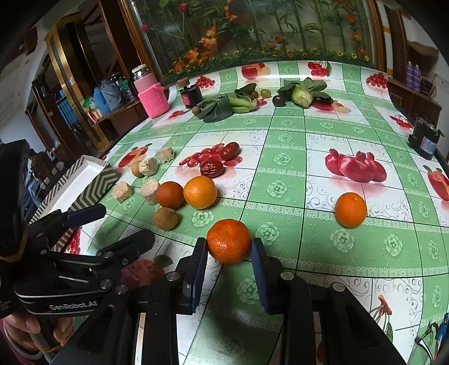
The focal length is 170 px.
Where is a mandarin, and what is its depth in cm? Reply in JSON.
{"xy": [228, 238], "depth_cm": 11.2}
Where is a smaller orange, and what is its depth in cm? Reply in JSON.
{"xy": [351, 210], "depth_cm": 11.5}
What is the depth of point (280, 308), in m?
0.064
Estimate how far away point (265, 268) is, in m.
0.084
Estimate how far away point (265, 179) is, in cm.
18.8
